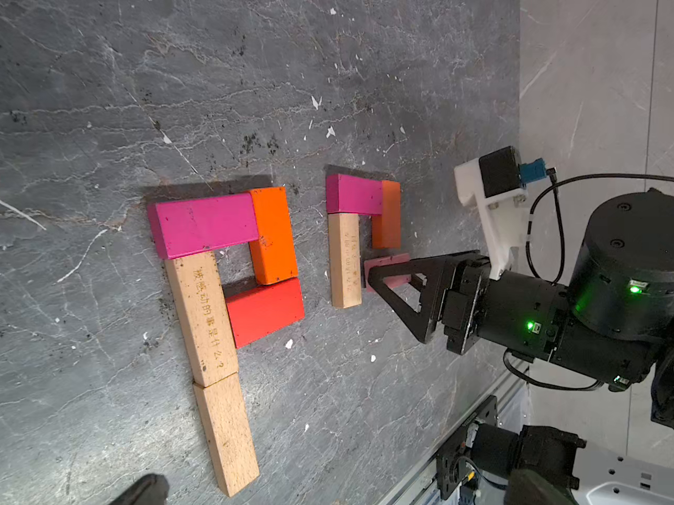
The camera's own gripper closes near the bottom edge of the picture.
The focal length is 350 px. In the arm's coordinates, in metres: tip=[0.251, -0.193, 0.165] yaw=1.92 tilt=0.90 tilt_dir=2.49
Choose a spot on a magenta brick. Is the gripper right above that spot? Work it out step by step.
Magenta brick: at (194, 227)
Where the gripper would land: (145, 390)
Gap right in the picture ≈ 0.022 m
Gap up in the picture ≈ 0.086 m
Picture right, in the arm's axes = (cos(yaw), sin(yaw)) = (cos(1.92), sin(1.92)) = (-0.342, 0.940)
Picture up, in the arm's axes = (-sin(yaw), cos(yaw)) = (-0.940, -0.342)
Move = gap right · picture right + gap up · picture up = 0.022 · (-0.342, 0.940) + 0.086 · (-0.940, -0.342) = (-0.088, -0.009) m
Goal = tip + move = (0.251, -0.193) + (-0.088, -0.009) = (0.163, -0.202) m
Length of the move = √((-0.088)² + (-0.009)²) = 0.088 m
Lined up (within 0.02 m)? 0.088 ≥ 0.02, so no
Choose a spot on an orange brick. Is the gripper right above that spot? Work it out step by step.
Orange brick: at (274, 262)
Where the gripper would land: (145, 390)
Gap right in the picture ≈ 0.078 m
Gap up in the picture ≈ 0.070 m
Picture right, in the arm's axes = (cos(yaw), sin(yaw)) = (cos(1.92), sin(1.92)) = (-0.342, 0.940)
Picture up, in the arm's axes = (-sin(yaw), cos(yaw)) = (-0.940, -0.342)
Move = gap right · picture right + gap up · picture up = 0.078 · (-0.342, 0.940) + 0.070 · (-0.940, -0.342) = (-0.092, 0.049) m
Goal = tip + move = (0.251, -0.193) + (-0.092, 0.049) = (0.159, -0.144) m
Length of the move = √((-0.092)² + 0.049²) = 0.104 m
Lined up (within 0.02 m)? 0.104 ≥ 0.02, so no
